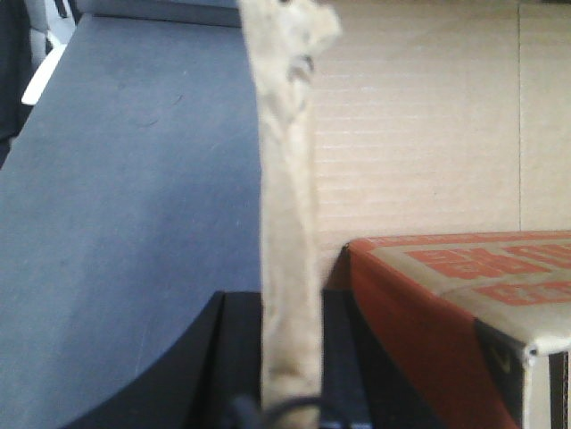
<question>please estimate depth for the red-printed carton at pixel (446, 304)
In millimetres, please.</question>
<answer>Its depth is about 144 mm.</answer>
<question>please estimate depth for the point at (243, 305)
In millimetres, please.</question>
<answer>Its depth is about 101 mm.</answer>
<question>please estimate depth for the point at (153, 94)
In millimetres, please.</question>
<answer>Its depth is about 723 mm.</answer>
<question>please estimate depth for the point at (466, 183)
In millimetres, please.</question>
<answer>Its depth is about 270 mm.</answer>
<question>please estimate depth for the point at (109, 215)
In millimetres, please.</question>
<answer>Its depth is about 584 mm.</answer>
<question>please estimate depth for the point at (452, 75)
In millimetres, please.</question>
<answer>Its depth is about 266 mm.</answer>
